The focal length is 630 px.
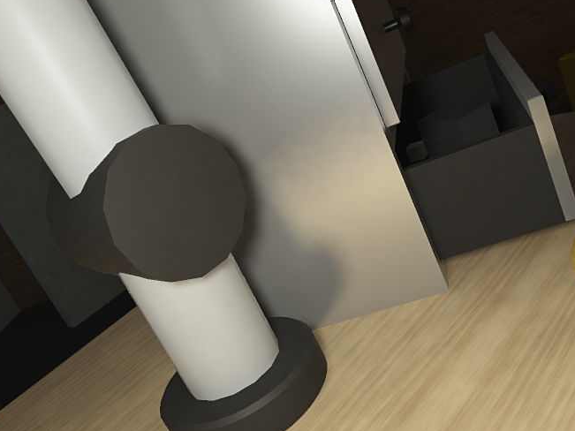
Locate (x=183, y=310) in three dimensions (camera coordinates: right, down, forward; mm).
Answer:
(-76, 69, 457)

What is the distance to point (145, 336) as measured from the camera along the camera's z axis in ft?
2.477

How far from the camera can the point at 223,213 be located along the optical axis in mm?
449

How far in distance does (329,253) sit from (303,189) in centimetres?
6.4

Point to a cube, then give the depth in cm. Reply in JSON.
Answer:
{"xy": [416, 151], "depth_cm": 82.5}

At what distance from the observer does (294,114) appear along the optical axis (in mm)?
508

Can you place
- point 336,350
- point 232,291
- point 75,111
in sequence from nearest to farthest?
point 75,111
point 232,291
point 336,350

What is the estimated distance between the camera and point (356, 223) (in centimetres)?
53.8

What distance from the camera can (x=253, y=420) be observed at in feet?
1.497

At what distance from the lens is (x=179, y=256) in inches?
16.80

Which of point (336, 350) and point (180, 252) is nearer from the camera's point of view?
point (180, 252)

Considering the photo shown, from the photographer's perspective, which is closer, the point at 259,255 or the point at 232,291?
the point at 232,291

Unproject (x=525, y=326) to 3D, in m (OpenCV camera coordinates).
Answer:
(0.174, 0.081, 0.459)

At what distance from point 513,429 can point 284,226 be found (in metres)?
0.253

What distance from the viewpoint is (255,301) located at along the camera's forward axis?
0.509 m

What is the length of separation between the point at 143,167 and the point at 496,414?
0.906 ft

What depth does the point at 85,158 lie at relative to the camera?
41.7 cm

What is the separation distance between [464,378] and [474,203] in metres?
0.166
